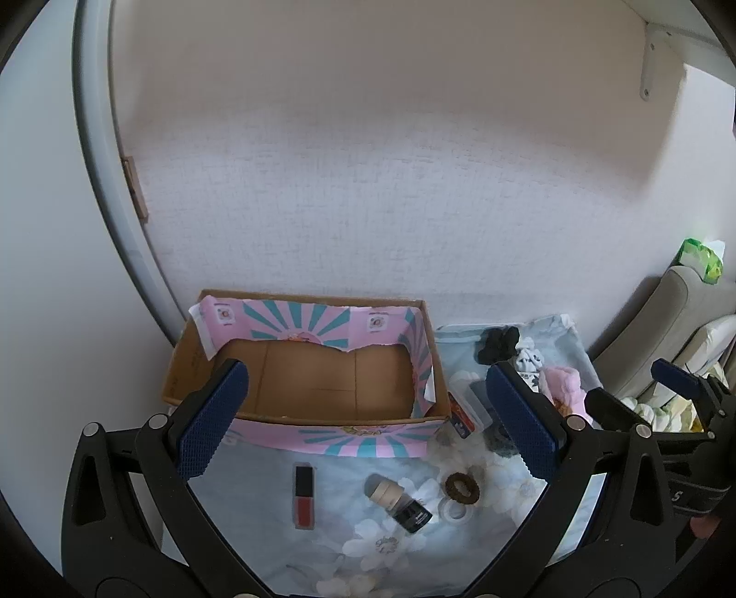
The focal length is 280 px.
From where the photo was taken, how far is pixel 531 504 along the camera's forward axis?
275 millimetres

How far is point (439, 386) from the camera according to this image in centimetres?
31.8

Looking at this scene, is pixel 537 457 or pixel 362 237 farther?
pixel 362 237

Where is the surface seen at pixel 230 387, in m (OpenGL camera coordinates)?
(-0.047, -0.030, -0.087)

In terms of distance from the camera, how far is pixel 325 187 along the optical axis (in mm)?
288

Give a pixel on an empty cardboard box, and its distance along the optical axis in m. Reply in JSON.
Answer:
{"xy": [304, 382], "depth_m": 0.403}

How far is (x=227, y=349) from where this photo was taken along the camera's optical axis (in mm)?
421

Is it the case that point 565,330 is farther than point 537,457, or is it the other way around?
point 565,330

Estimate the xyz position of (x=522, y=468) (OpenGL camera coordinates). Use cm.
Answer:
(23.6, -25.3, -32.3)

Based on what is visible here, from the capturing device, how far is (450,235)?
1.128 ft

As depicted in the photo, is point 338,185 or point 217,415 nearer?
point 217,415

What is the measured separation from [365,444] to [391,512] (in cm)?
10.1

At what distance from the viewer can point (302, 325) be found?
41.3 cm

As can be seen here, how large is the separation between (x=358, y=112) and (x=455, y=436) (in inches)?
16.98

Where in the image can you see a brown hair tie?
(461, 488)

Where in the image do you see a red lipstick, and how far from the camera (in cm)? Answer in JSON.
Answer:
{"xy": [304, 496], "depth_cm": 28.6}

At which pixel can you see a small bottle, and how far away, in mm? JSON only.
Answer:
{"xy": [398, 503], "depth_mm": 289}

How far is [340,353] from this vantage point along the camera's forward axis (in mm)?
447

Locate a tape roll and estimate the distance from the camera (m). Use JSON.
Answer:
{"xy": [456, 511], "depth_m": 0.284}

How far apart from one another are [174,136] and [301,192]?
168mm

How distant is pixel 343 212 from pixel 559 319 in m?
0.47

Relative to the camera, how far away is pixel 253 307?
0.38 metres
